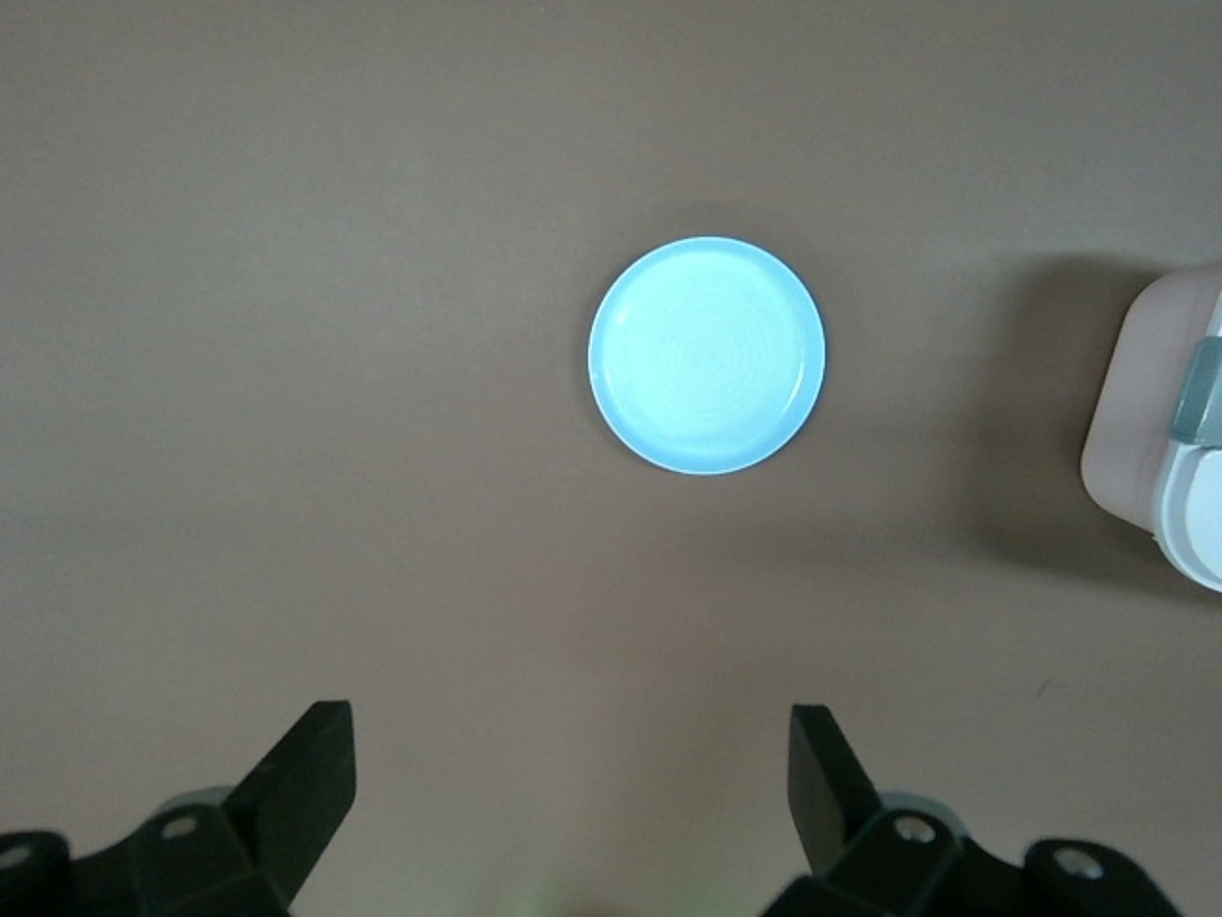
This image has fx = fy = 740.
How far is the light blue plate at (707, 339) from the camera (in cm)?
57.9
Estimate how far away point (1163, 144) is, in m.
0.56
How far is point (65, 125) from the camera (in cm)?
58.9
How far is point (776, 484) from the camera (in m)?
0.62
